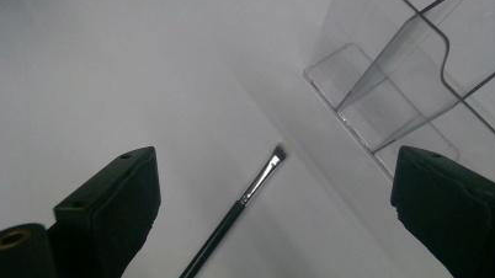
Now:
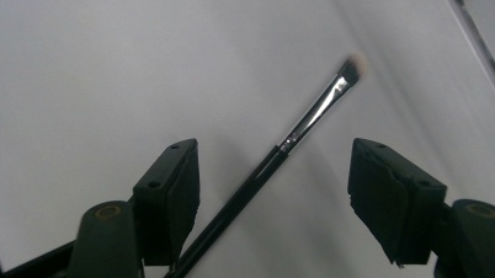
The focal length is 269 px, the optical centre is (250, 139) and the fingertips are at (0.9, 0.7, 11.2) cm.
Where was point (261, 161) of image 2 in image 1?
[227, 212]
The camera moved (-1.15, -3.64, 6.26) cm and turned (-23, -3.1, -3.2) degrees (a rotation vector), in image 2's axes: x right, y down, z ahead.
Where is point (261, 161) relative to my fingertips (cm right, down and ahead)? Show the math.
Match in image 1: (227, 212)
Lens distortion: small
With the camera's turn undone = (227, 212) rotated by (23, 3.1, 3.2) degrees = (241, 101)
Disparity in y = 101 − 161 = -60 px
Pixels from centre = 101 − 139 = -38 px
Depth = (focal length × move down − pixels from centre × move ahead) / disparity = (269 × (-3.64) − (-38) × 6.26) / (-60) = (-979.16 − (-237.88)) / (-60) = -741.28 / (-60) = 12.4 cm
Right of the camera = (x − centre x) × depth / focal length = (261 − 250) × 12.4 / 269 = 0.5 cm
Down from the camera = (y − centre y) × depth / focal length = (161 − 139) × 12.4 / 269 = 1.0 cm
From the fingertips = (right, down, depth) − fingertips = (0.5, 1.0, 12.4) − (0.9, 0.7, 11.2) = (-0.4, 0.3, 1.2) cm
Would the fingertips close on that exact spot? maybe
